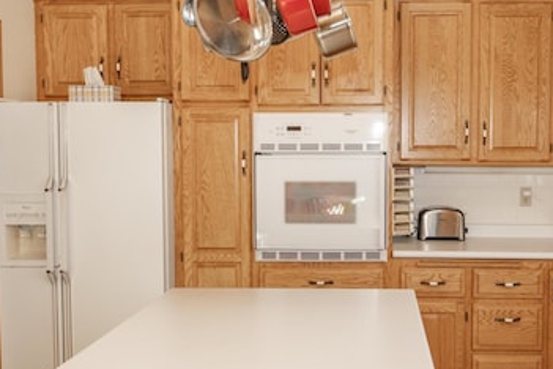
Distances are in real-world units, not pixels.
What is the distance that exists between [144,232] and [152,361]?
1.86 meters

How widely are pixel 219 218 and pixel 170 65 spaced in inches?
34.6

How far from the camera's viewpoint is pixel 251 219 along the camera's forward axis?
361cm

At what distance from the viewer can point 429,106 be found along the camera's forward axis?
12.1ft

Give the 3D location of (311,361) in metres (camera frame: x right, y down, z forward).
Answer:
(0.08, 0.41, 1.67)

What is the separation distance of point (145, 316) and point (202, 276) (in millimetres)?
1459

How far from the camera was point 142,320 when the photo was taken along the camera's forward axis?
7.00 ft

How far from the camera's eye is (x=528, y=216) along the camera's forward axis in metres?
4.02

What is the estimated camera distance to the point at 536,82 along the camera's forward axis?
11.9 ft

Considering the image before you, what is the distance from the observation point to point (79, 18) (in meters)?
3.98

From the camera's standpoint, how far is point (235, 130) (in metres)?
3.60

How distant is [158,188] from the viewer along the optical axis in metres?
3.51

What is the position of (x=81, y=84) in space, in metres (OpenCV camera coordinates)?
(-1.04, -0.54, 4.01)

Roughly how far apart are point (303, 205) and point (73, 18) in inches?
64.1

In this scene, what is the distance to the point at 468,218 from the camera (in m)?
4.06

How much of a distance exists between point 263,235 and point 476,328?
116 cm

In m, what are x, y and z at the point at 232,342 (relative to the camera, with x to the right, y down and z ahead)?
(-0.11, 0.41, 1.86)

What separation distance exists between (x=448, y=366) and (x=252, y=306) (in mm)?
1662
